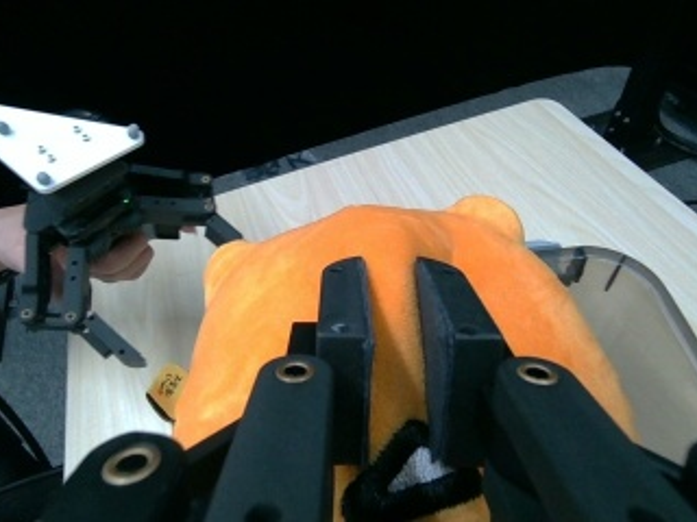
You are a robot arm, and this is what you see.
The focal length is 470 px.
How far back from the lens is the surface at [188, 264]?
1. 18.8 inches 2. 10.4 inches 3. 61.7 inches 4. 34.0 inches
1
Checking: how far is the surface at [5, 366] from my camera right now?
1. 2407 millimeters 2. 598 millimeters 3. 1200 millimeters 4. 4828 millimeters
3
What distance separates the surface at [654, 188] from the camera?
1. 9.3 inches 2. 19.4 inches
2
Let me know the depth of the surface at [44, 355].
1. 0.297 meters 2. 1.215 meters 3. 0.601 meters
2
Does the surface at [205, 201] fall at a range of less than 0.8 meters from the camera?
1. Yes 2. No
1
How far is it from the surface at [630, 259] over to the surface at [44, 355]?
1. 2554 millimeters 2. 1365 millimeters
2
